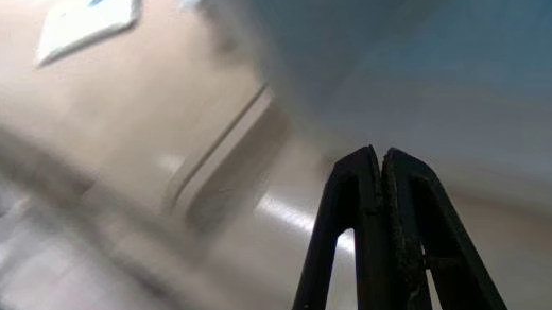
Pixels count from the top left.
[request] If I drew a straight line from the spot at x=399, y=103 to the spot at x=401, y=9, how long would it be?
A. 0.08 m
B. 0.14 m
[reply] A.
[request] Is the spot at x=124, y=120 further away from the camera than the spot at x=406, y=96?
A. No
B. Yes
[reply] B.
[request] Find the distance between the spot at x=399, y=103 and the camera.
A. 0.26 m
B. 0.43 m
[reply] B.
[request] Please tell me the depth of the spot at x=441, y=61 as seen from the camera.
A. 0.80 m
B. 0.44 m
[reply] B.
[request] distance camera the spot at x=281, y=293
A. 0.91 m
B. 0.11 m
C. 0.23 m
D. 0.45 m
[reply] D.
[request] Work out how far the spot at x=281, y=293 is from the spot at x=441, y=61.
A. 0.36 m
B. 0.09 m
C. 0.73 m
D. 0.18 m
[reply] D.
